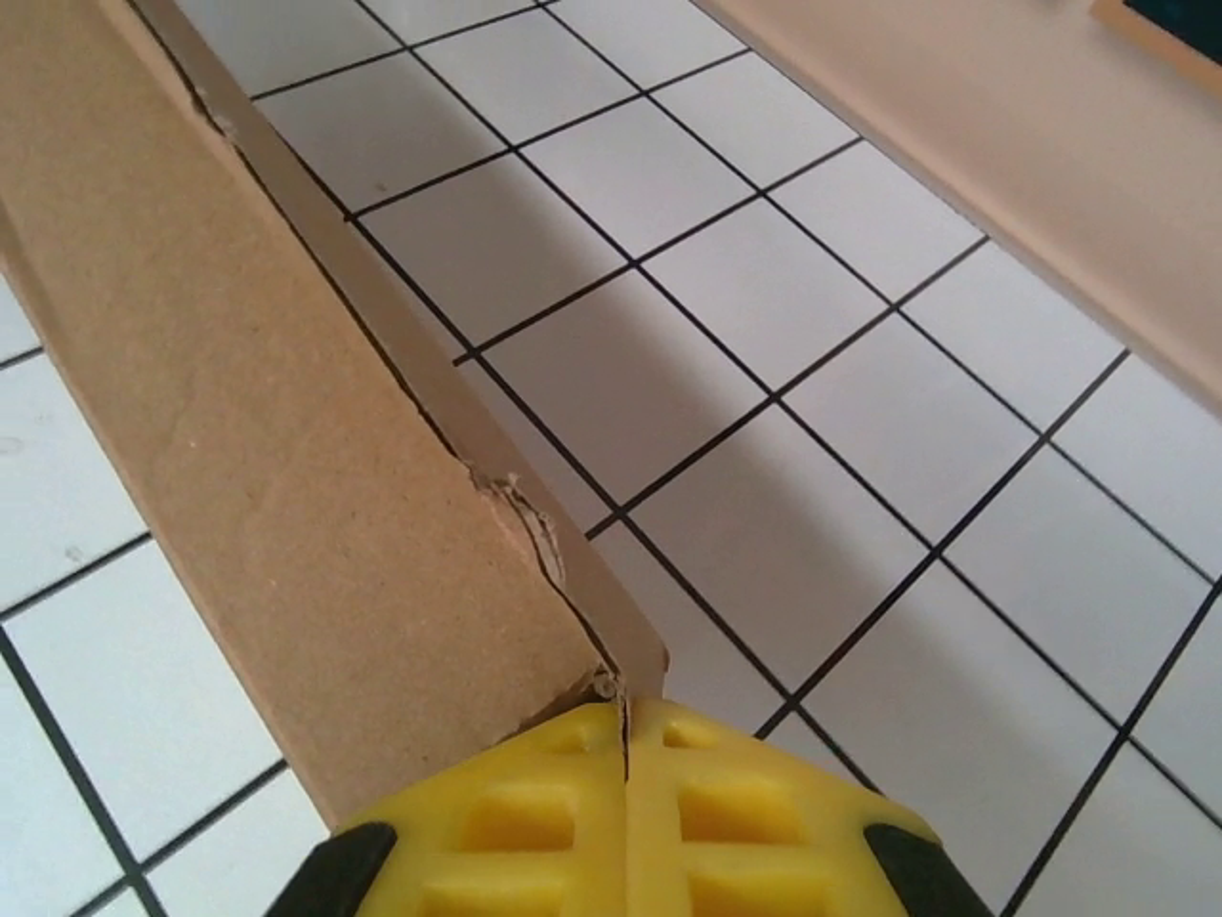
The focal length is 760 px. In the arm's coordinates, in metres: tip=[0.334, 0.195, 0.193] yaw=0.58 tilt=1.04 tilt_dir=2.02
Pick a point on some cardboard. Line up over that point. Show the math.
Cardboard: pixel (401, 597)
Spot straight below the gripper: (513, 868)
Error right in the picture ≈ -0.031 m
Error up in the picture ≈ 0.029 m
Picture right, in the arm's axes = (cos(yaw), sin(yaw)) = (cos(0.58), sin(0.58)) = (0.836, 0.548)
Picture up, in the arm's axes = (-sin(yaw), cos(yaw)) = (-0.548, 0.836)
Move = error right × picture right + error up × picture up = -0.031 × (0.836, 0.548) + 0.029 × (-0.548, 0.836) = (-0.042, 0.007) m
Target = tip + move = (0.334, 0.195) + (-0.042, 0.007) = (0.292, 0.202) m
Distance to move = √((-0.042)² + 0.007²) = 0.043 m
Already lined up (within 0.02 m)? 0.043 ≥ 0.02, so no
